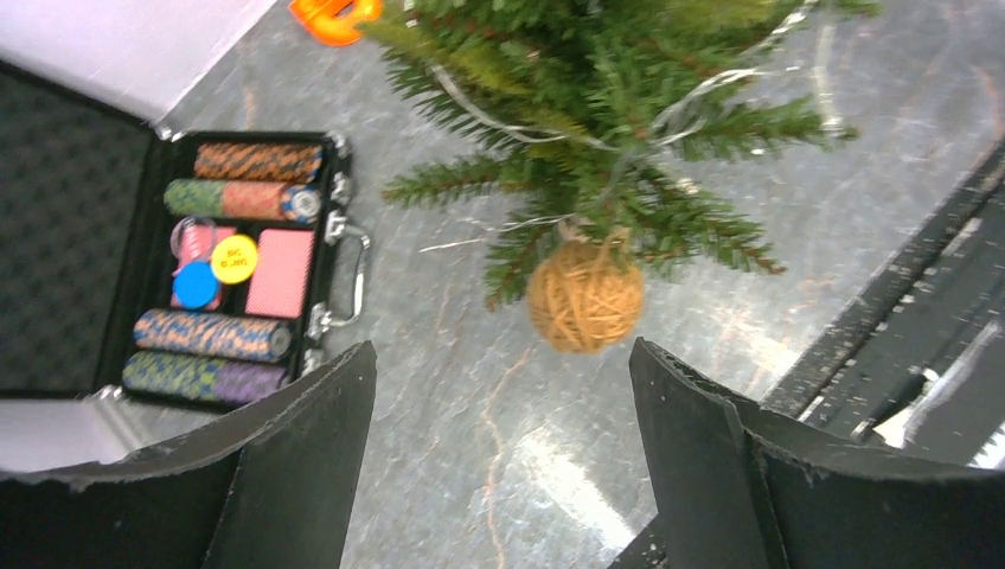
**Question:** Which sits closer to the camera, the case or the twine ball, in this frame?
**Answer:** The twine ball.

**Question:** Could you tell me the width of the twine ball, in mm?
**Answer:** 53 mm.

